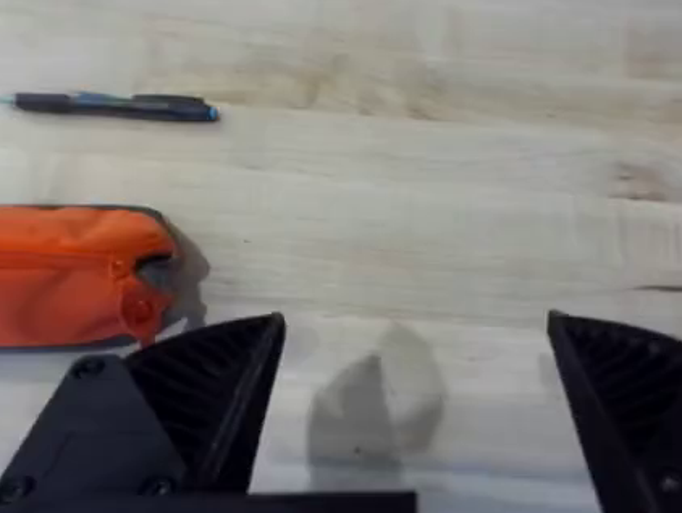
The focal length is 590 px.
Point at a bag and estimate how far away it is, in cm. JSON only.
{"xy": [10, 275], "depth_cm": 28.5}
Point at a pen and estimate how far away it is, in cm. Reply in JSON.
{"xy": [172, 109], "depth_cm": 38.7}
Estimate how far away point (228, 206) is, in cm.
37.9
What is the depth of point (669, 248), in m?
0.38
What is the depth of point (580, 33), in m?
0.42
